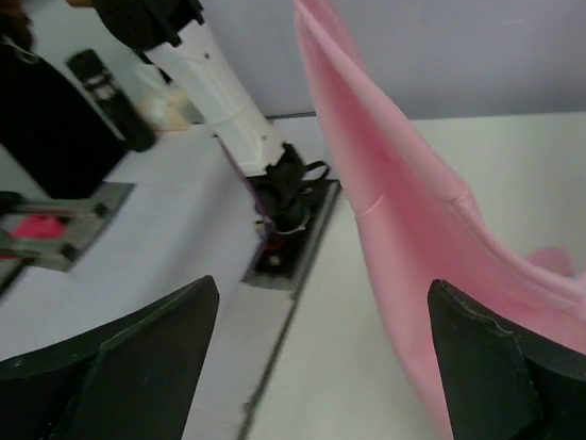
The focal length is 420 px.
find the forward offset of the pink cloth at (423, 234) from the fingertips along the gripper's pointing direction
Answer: Approx. 3.1 inches.
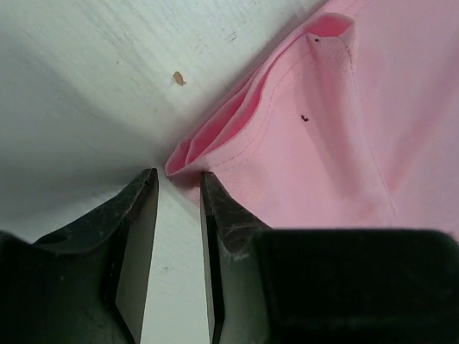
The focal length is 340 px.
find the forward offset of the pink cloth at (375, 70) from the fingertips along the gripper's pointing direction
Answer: Approx. 3.0 inches.
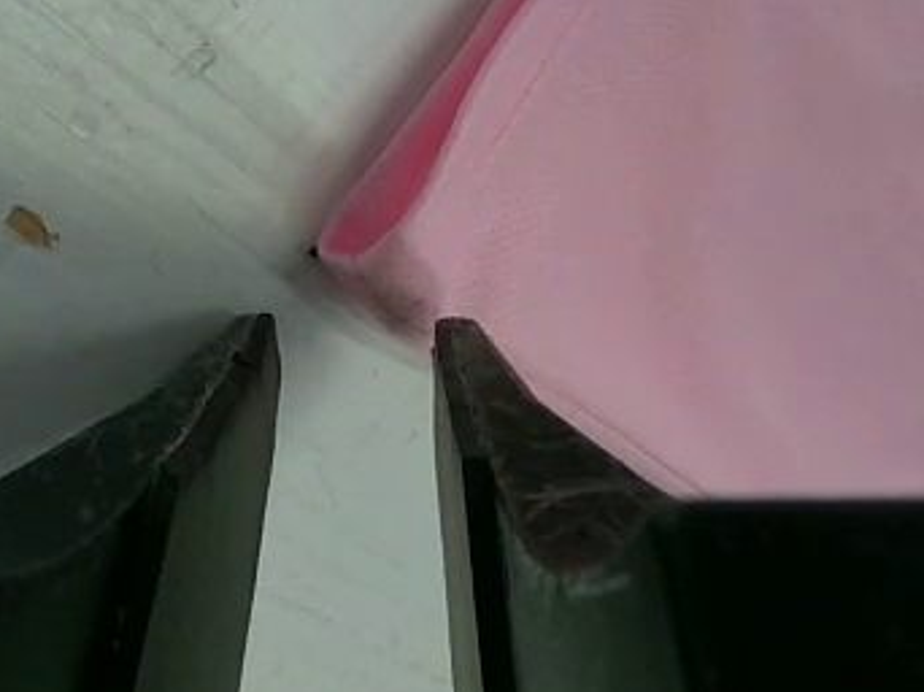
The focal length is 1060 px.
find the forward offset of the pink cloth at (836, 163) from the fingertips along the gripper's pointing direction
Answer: Approx. 2.9 inches.
